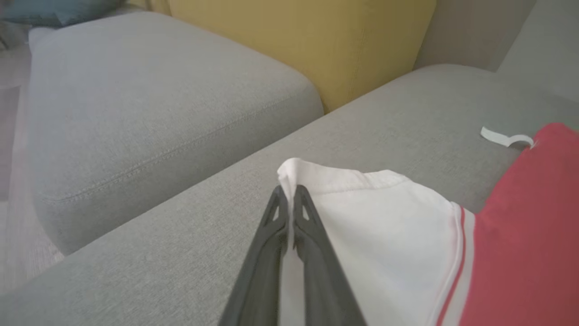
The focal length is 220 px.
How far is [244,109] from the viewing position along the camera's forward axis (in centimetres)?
40.4

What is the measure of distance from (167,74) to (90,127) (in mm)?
178

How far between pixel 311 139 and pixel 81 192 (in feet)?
1.043

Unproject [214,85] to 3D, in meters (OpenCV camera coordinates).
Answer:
(-0.146, -0.169, 0.422)

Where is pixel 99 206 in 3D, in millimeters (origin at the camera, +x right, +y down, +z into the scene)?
(-263, 47, 296)

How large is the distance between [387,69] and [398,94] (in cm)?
19.2

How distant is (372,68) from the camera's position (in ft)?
1.606

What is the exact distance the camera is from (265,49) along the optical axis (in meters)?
0.637

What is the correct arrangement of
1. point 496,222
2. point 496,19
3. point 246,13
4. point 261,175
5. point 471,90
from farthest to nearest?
point 246,13 → point 496,19 → point 471,90 → point 261,175 → point 496,222

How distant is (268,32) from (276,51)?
52mm

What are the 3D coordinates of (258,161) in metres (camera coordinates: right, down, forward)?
(-0.039, -0.014, 0.272)

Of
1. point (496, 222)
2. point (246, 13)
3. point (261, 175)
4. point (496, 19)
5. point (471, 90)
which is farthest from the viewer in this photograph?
point (246, 13)

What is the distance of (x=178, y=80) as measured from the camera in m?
0.426

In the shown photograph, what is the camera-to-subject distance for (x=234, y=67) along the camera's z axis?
485 mm

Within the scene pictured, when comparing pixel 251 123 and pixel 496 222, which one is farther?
pixel 251 123

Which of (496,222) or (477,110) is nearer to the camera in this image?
(496,222)

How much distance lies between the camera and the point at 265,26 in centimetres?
59.3

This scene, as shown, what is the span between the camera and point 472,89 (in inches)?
15.02

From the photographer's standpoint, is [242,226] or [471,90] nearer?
[242,226]

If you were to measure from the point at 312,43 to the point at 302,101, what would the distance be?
151 millimetres

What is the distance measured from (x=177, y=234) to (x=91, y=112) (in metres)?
0.332

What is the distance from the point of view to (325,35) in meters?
0.470

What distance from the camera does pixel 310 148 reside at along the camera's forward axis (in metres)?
0.279
